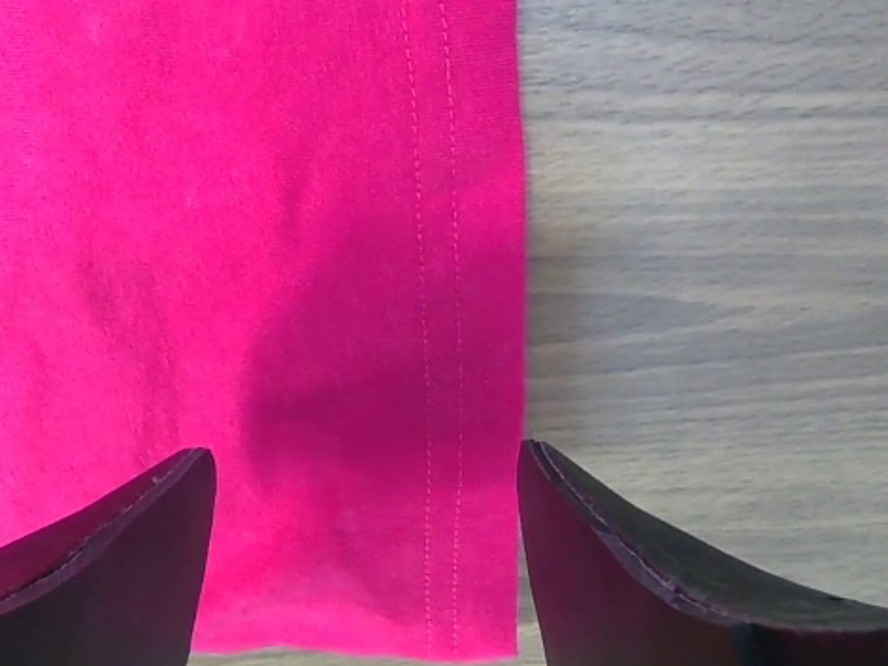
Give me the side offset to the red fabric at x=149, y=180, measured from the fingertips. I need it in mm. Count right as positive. -42
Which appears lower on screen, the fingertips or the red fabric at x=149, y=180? the fingertips
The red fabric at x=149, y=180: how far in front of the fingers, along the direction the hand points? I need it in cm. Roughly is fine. 4
